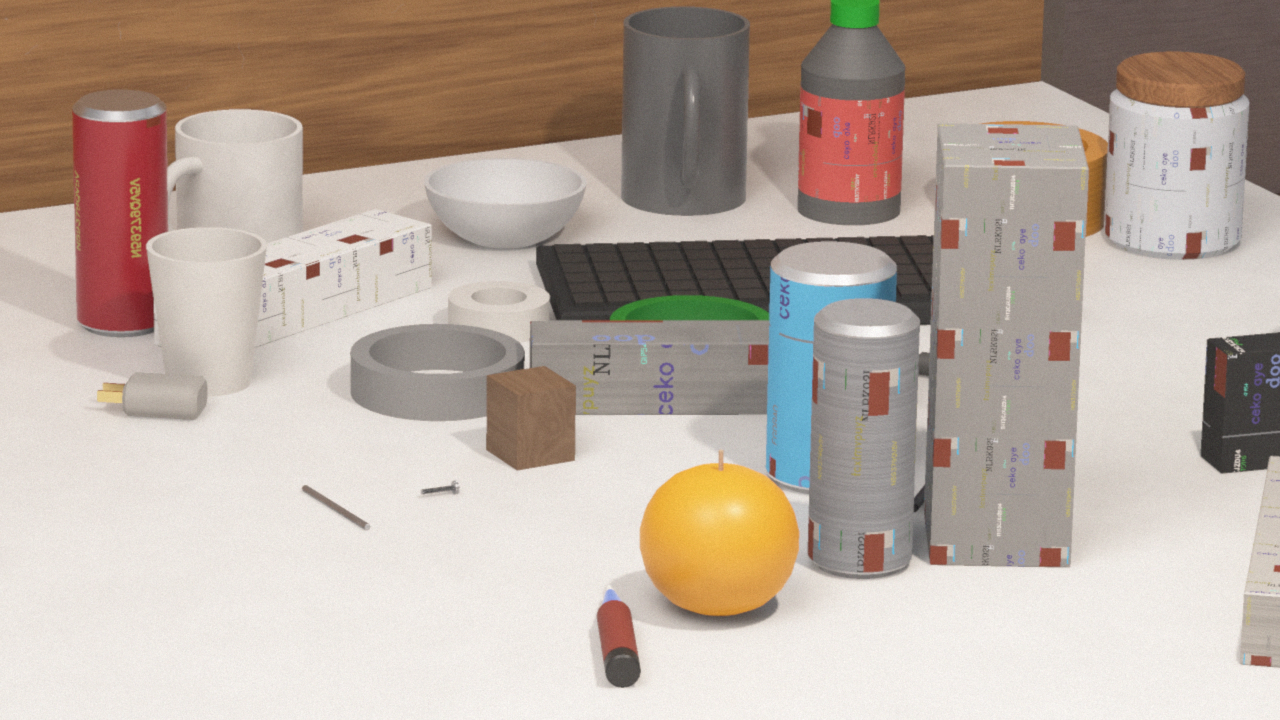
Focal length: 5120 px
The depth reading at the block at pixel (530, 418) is 2.72m.
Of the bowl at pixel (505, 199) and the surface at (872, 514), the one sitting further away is the bowl at pixel (505, 199).
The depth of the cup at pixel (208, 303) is 2.80m.
